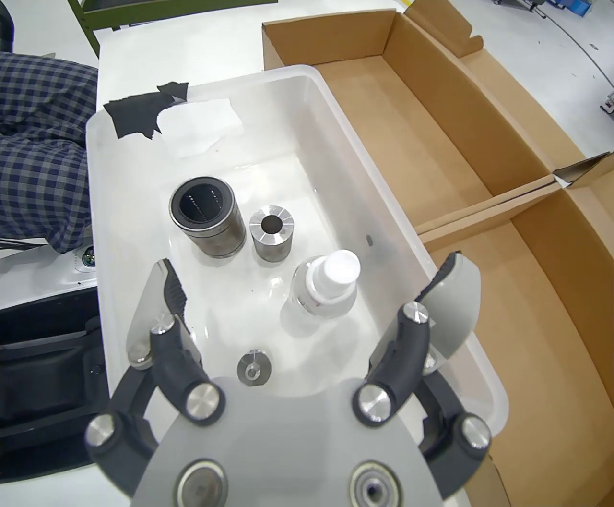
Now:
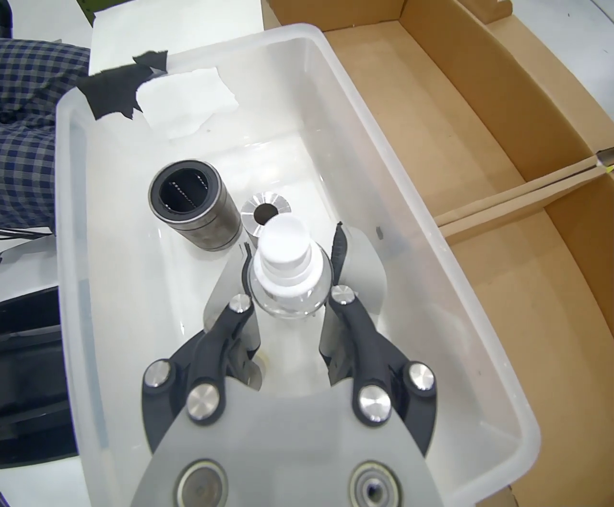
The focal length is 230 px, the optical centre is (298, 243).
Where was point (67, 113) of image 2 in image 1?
[95, 132]
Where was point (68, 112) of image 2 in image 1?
[95, 131]
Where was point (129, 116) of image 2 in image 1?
[149, 136]
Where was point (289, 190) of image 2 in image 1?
[290, 203]
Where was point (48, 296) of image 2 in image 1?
[39, 308]
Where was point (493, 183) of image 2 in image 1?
[464, 198]
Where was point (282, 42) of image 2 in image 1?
[286, 80]
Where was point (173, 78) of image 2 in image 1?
[191, 105]
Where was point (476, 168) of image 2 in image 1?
[450, 185]
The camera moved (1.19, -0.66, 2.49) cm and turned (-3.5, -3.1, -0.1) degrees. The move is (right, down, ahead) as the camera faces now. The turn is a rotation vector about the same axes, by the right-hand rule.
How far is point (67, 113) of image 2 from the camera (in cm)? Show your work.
Match in image 1: (95, 132)
Lens distortion: too large to triangulate
Depth by eye ≈ 14.8 cm
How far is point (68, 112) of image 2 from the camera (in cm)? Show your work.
Match in image 1: (95, 131)
Lens distortion: too large to triangulate
Depth by eye ≈ 14.9 cm
